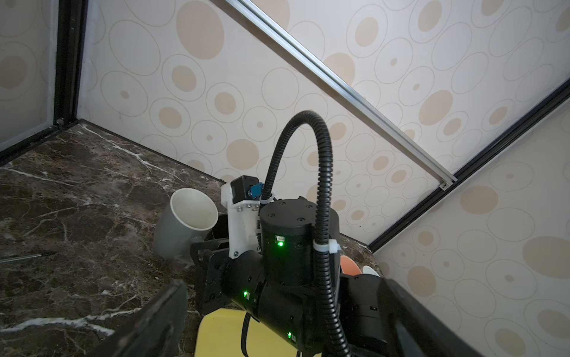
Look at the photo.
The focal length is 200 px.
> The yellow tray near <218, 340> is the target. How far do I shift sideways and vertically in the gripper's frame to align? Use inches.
It's 4.2 in to the left and 11.7 in down in the gripper's frame.
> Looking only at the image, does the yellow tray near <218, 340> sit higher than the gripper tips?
No.
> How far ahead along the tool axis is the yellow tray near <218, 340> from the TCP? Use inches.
5.1 in or so.
